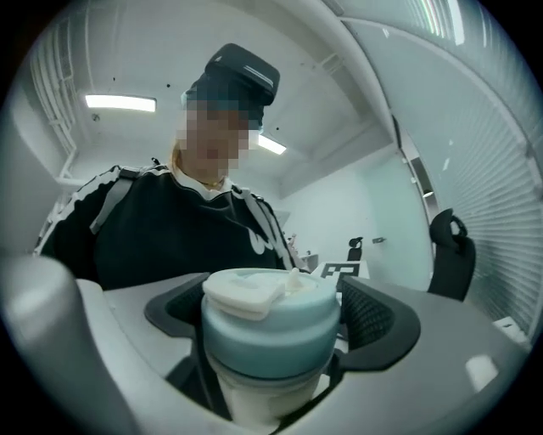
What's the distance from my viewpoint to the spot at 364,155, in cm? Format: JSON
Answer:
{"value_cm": 202.7}
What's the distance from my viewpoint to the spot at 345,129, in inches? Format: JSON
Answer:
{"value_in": 92.1}
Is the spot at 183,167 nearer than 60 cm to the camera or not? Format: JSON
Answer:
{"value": true}
